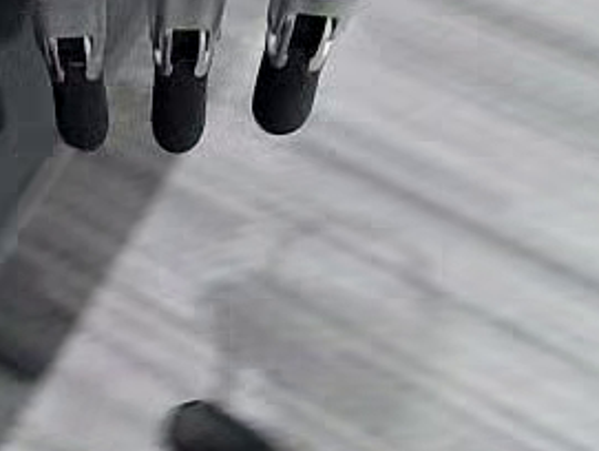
Estimate depth: pixel (489,399). (in centimeters) Reply in plain English. 59.3 cm from the camera.
How much distance separates the camera from pixel (465,43), in centimeters? Reply in plain English. Estimated at 70.5 cm.
Between pixel (264,89) and pixel (549,418), what's closest to the camera? Reply in plain English. Pretty sure it's pixel (264,89).
If I'm looking through this camera, how far away is pixel (359,96), in centimeters? Reply in plain English. That's 67.3 cm.
how far is pixel (489,399) from pixel (129,197) in real life
(in centimeters) Reply in plain English. Approximately 34.0 cm.
the depth at pixel (129,197), in centimeters? Reply in plain English. Depth: 61.0 cm.
Is pixel (277,195) less than 90 cm away from where the picture was taken? yep
Please determine how far apart pixel (465,43) and pixel (549,418) are. (in centimeters) Reply in plain English. My estimate is 33.7 cm.
